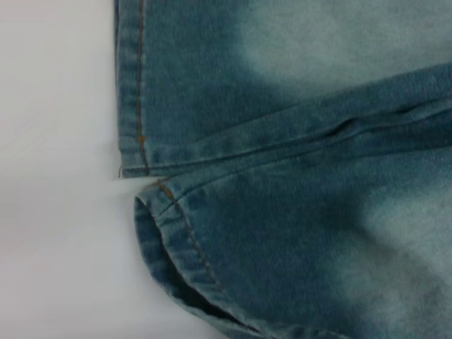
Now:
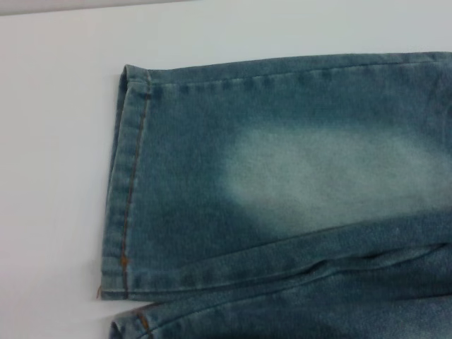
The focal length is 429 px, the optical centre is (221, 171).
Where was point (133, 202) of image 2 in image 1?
[143, 80]
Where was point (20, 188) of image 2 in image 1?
[25, 74]
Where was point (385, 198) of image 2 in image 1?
[421, 51]
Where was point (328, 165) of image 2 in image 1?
[356, 20]
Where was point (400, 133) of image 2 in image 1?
out of view
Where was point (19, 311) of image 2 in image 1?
[44, 194]
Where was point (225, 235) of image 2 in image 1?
[244, 106]
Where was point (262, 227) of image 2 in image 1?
[283, 94]
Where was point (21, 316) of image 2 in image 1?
[47, 199]
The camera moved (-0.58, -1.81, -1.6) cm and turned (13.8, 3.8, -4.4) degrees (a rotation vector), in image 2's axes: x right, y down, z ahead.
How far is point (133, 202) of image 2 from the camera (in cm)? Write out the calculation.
Match in image 1: (143, 80)
Lens distortion: small
With the camera's turn undone = (143, 80) rotated by (-13.8, -3.8, 4.4) degrees = (119, 177)
Shift in y = 177 - 202 = -25 px
Pixels from centre = 177 - 171 = 6 px
Depth = (focal length · move down - pixels from centre · move ahead) / shift = (429 · (-1.81) - 6 · (-1.6)) / (-25) = (-776.49 - (-9.6)) / (-25) = -766.89 / (-25) = 30.7 cm
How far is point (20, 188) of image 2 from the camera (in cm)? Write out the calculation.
Match in image 1: (25, 74)
Lens distortion: small
With the camera's turn undone = (25, 74) rotated by (-13.8, -3.8, 4.4) degrees = (0, 162)
Shift in y = 162 - 188 = -26 px
Pixels from centre = 162 - 171 = -9 px
Depth = (focal length · move down - pixels from centre · move ahead) / shift = (429 · (-1.81) - (-9) · (-1.6)) / (-26) = (-776.49 - 14.4) / (-26) = -790.89 / (-26) = 30.4 cm
